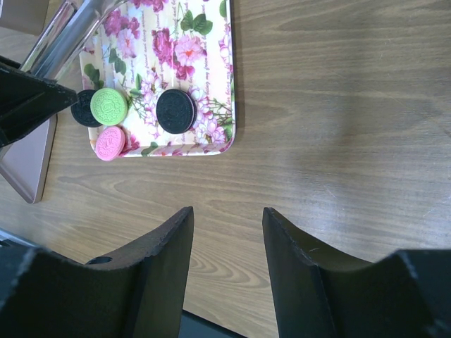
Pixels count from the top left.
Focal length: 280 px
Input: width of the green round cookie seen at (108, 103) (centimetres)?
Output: approx. 4.5 centimetres
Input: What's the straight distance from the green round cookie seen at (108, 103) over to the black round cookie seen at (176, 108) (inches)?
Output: approx. 3.9 inches
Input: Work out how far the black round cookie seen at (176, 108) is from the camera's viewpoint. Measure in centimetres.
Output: approx. 28.2 centimetres
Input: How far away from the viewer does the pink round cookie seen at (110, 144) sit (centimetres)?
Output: approx. 33.5 centimetres
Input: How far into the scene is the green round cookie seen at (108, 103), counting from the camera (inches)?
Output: approx. 12.8 inches
